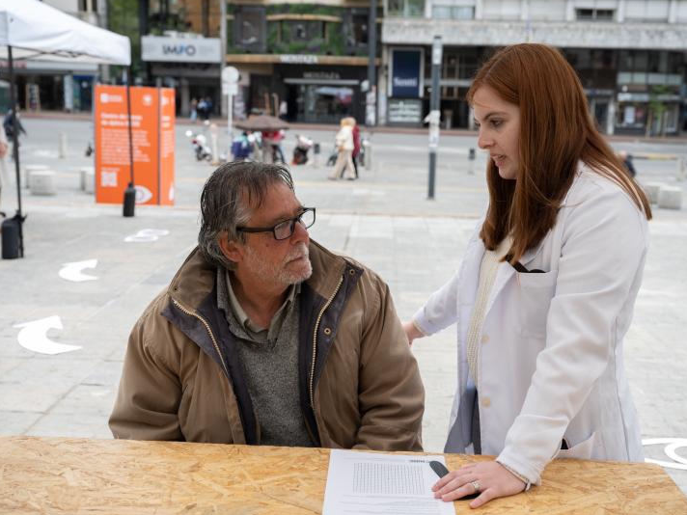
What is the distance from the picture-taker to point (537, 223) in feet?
6.86

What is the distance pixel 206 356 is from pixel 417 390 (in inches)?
28.7

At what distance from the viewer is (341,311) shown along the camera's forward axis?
2.49 meters

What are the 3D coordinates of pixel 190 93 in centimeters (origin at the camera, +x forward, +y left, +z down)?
(5148, 991, -1066)

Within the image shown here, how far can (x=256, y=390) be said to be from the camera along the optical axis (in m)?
2.50

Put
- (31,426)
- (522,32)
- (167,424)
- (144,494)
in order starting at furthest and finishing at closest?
1. (522,32)
2. (31,426)
3. (167,424)
4. (144,494)

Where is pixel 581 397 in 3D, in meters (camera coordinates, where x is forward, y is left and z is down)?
(2.00, -0.61, 0.36)

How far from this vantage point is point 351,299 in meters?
2.52

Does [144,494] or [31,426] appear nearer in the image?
[144,494]

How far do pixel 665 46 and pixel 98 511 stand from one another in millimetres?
50622

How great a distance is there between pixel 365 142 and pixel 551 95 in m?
23.0

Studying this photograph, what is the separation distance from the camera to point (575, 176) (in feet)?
6.79

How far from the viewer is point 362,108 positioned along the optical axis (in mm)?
49849

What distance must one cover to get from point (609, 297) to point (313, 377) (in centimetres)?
95

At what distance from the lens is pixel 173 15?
51.4 metres

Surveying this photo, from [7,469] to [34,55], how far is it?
994 cm

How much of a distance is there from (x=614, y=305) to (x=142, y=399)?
1.44 meters

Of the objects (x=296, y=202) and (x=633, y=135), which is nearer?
(x=296, y=202)

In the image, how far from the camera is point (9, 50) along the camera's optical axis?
9.01m

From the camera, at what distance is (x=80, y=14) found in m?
51.6

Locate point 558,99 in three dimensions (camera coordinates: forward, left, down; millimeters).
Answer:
(2013, -550, -404)

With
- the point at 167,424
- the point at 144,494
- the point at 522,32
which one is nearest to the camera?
the point at 144,494

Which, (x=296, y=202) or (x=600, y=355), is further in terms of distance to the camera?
(x=296, y=202)
